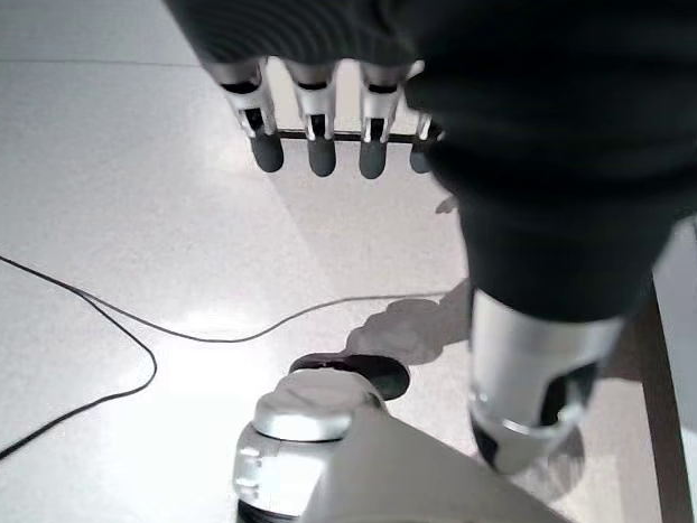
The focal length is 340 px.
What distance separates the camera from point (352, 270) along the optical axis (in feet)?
2.117

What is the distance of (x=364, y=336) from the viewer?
0.609m

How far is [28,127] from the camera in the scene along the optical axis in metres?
0.738

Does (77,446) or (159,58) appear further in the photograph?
(159,58)

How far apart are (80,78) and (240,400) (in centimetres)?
76.0

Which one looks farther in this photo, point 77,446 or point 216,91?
point 216,91

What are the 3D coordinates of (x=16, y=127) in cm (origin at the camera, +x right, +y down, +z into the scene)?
(-68.3, -27.3, 73.9)

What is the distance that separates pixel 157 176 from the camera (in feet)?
2.286

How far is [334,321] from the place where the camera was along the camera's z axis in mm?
613

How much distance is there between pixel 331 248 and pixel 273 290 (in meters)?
0.133

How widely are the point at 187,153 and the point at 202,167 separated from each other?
0.043 metres

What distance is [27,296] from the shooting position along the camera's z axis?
2.047 ft

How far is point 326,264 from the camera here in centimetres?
64.7

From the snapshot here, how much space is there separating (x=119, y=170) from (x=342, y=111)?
451mm

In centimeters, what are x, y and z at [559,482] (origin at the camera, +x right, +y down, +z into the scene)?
(34.5, 36.1, 54.8)

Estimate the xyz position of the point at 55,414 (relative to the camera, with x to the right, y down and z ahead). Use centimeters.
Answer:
(-48.5, 25.5, 56.1)

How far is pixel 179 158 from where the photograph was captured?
0.709m

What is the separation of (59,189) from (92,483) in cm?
53.7

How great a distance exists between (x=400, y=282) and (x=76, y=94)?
2.561 feet

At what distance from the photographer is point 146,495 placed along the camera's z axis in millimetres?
520
